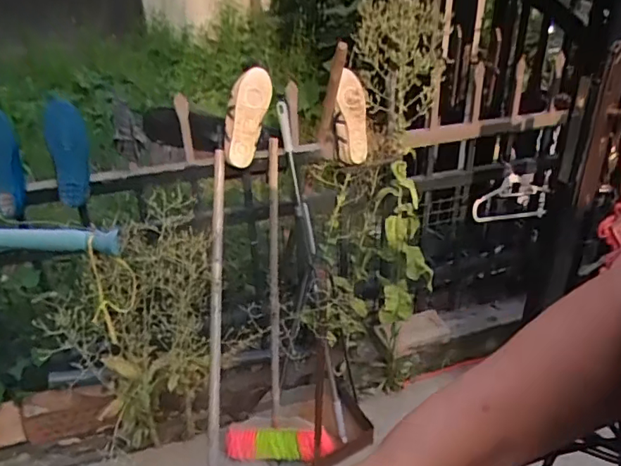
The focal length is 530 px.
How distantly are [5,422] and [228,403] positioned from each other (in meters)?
0.637

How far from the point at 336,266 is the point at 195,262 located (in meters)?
0.590

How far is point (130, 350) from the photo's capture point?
4.500ft

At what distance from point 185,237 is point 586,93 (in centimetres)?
104.6

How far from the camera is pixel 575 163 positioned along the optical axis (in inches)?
56.61

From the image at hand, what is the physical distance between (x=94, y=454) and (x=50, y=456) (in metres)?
0.122

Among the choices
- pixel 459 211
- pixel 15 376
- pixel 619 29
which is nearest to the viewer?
pixel 619 29

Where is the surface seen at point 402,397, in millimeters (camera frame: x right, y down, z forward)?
(330, 591, 1909)

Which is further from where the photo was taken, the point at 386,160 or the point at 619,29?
the point at 386,160

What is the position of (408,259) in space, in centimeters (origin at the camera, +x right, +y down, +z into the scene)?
(29.5, 7.9, 159.3)

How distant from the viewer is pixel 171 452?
1.592 meters

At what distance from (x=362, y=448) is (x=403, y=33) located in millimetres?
1232

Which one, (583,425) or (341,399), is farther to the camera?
(341,399)

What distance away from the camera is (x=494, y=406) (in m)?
0.305

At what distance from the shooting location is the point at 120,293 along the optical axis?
1230 mm

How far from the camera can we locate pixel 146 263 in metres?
1.293

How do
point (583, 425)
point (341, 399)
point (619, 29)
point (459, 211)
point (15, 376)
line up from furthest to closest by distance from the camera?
point (459, 211), point (341, 399), point (15, 376), point (619, 29), point (583, 425)

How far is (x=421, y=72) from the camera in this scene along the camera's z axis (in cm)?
162.4

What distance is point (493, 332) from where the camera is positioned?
200.9 centimetres

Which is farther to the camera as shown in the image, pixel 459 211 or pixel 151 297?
pixel 459 211

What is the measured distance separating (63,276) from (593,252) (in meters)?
1.597

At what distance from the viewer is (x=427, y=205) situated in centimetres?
190.0

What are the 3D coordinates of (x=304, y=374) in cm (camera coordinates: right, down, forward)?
(-2.0, 47.1, 177.1)
